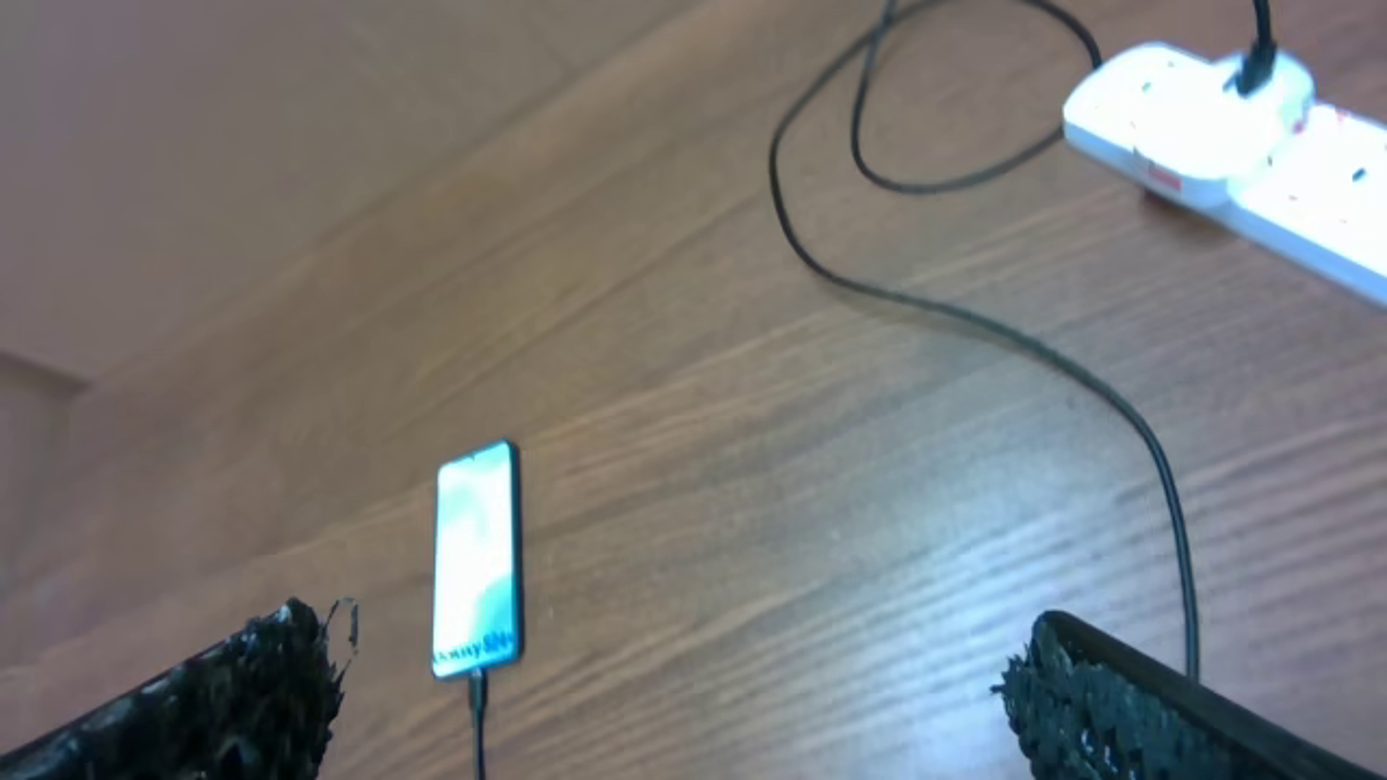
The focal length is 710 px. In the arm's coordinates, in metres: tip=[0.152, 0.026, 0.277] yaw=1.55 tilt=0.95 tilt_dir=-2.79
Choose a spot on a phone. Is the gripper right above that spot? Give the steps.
Phone: at (480, 616)
Where the gripper would land: (964, 692)
Offset right in the picture ~ -0.306 m
Offset up in the picture ~ 0.048 m
Picture right, in the arm's axes = (cos(yaw), sin(yaw)) = (cos(1.55), sin(1.55)) = (0.021, 1.000)
Picture up, in the arm's axes = (-sin(yaw), cos(yaw)) = (-1.000, 0.021)
Move = offset right * picture right + offset up * picture up = -0.306 * (0.021, 1.000) + 0.048 * (-1.000, 0.021) = (-0.054, -0.305) m
New position = tip + move = (0.152, 0.026) + (-0.054, -0.305) = (0.098, -0.279) m
Distance to move = sqrt((-0.054)**2 + (-0.305)**2) = 0.310 m
Lined up (within 0.02 m)? 0.310 >= 0.02, so no
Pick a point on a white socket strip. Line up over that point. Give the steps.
White socket strip: at (1268, 159)
Where the gripper would land: (964, 692)
Offset right in the picture ~ 0.174 m
Offset up in the picture ~ 0.229 m
Picture right, in the arm's axes = (cos(yaw), sin(yaw)) = (cos(1.55), sin(1.55)) = (0.021, 1.000)
Picture up, in the arm's axes = (-sin(yaw), cos(yaw)) = (-1.000, 0.021)
Move = offset right * picture right + offset up * picture up = 0.174 * (0.021, 1.000) + 0.229 * (-1.000, 0.021) = (-0.225, 0.179) m
New position = tip + move = (0.152, 0.026) + (-0.225, 0.179) = (-0.073, 0.205) m
Distance to move = sqrt((-0.225)**2 + 0.179**2) = 0.288 m
Lined up already (within 0.02 m)? 0.288 >= 0.02, so no
